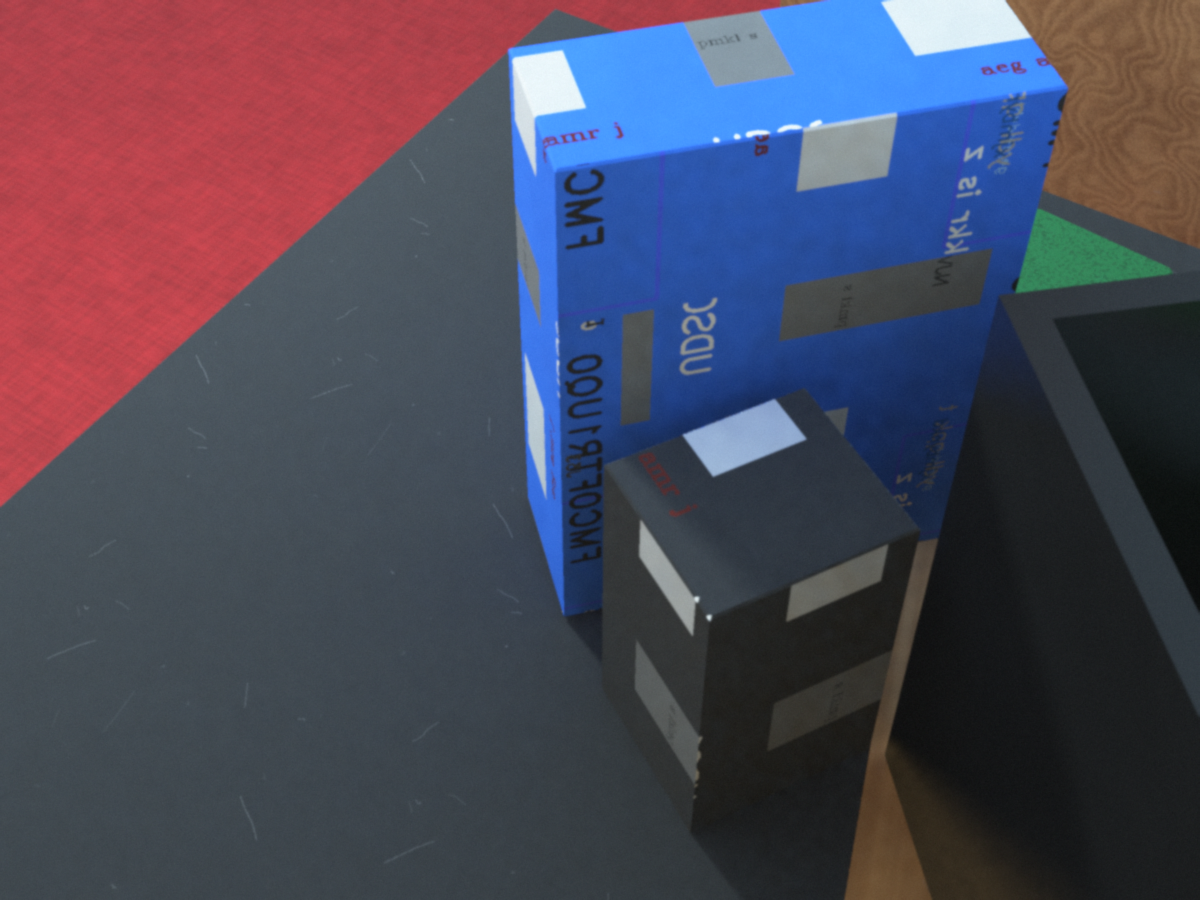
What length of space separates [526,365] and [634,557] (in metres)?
0.11

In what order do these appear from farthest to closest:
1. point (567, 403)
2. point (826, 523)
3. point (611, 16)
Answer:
point (611, 16), point (567, 403), point (826, 523)

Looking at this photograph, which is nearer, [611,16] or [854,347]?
[854,347]

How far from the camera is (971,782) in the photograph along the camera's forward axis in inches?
19.60

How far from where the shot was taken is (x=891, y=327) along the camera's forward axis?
0.56 m

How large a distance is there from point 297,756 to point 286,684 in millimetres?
31

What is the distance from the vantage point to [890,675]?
61.3cm

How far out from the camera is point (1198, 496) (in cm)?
48.8

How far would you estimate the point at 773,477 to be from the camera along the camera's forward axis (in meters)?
0.51

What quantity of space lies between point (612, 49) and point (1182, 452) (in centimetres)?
20.1

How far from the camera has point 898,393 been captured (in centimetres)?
58.1

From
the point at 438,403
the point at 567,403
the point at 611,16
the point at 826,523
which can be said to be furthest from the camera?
the point at 611,16

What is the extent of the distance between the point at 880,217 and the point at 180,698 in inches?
11.72

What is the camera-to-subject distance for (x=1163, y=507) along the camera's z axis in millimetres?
489

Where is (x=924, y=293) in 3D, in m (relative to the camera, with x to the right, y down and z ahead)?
(0.104, -0.050, 0.547)

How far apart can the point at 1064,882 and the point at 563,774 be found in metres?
0.20

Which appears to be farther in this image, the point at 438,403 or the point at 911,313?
the point at 438,403

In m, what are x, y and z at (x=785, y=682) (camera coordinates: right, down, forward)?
(0.058, 0.072, 0.527)

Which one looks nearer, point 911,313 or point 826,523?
point 826,523

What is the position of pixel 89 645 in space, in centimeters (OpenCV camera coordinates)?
(-18.7, 7.1, 62.1)

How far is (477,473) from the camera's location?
0.68 metres

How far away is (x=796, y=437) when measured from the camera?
1.718 ft
